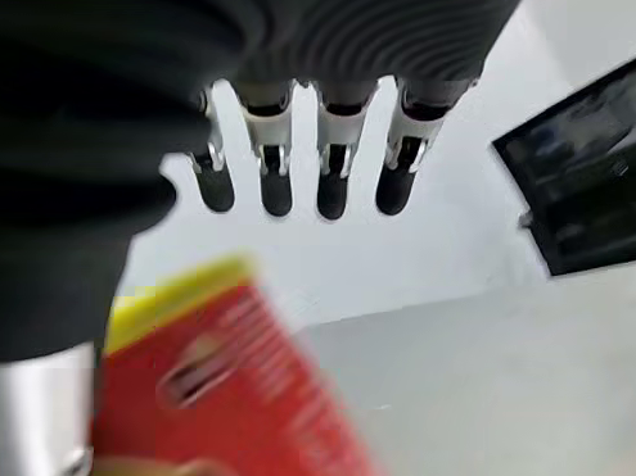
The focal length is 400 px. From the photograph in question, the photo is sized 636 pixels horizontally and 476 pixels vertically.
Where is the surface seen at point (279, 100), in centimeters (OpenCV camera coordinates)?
(-1.3, -4.4, 13.8)

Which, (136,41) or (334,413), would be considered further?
(334,413)

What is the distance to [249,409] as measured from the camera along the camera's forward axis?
0.10 metres

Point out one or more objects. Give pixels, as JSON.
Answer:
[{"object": "red can", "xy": [257, 434]}]

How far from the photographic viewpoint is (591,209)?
3.519 feet

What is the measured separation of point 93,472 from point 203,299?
49 millimetres

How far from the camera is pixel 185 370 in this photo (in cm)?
9.8

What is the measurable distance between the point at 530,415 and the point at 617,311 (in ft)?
0.41

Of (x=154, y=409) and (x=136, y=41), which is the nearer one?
(x=136, y=41)

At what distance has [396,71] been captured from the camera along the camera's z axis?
9.0 cm

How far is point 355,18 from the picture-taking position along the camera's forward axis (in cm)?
7.4

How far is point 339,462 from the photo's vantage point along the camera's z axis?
0.342ft

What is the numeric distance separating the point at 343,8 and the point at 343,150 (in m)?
0.10

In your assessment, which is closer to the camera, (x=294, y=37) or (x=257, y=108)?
(x=294, y=37)

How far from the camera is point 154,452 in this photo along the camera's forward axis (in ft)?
0.31

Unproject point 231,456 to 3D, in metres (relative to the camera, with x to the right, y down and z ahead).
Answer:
(-0.022, 0.055, 0.097)

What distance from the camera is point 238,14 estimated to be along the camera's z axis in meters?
0.06
